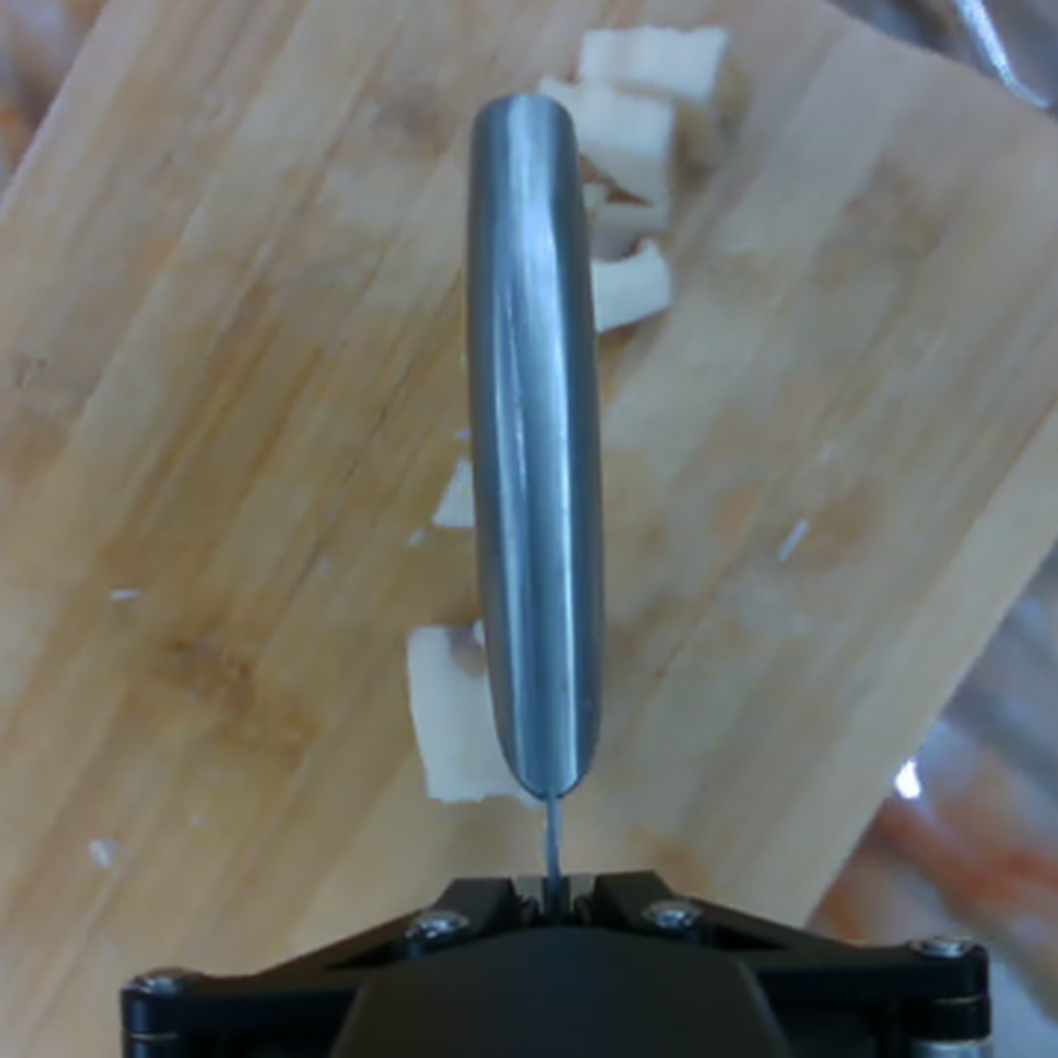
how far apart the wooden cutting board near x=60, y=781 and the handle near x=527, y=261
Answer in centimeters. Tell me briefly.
~20.9 cm

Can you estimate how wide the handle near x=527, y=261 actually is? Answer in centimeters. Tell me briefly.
Looks like 1.5 cm.

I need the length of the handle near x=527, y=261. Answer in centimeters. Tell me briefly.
Probably 8.6 cm.

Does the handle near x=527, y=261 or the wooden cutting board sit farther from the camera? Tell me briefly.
The wooden cutting board sits farther back.

